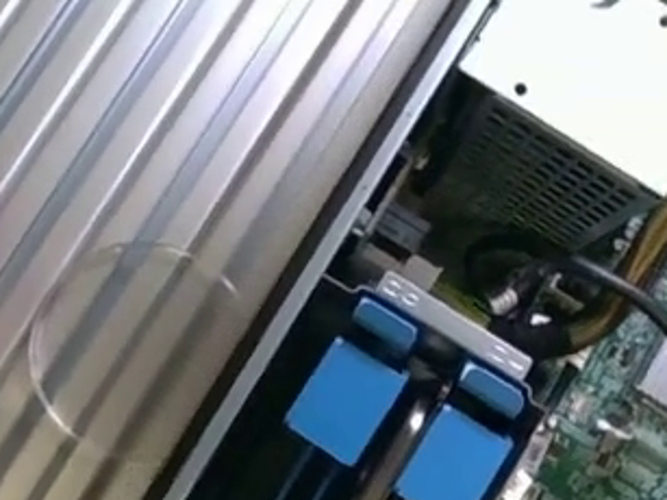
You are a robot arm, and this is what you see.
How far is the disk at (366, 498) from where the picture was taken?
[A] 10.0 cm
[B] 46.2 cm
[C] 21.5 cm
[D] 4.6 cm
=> C
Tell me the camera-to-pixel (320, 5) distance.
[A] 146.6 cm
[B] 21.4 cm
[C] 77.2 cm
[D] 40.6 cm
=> D
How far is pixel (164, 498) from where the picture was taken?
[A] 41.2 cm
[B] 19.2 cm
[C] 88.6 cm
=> B
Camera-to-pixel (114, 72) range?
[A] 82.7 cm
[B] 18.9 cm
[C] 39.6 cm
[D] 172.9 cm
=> C
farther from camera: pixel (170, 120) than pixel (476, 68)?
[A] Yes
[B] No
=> A
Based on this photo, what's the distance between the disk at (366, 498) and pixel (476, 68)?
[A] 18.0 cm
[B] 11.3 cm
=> B
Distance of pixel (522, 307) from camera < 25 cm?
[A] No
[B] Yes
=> A
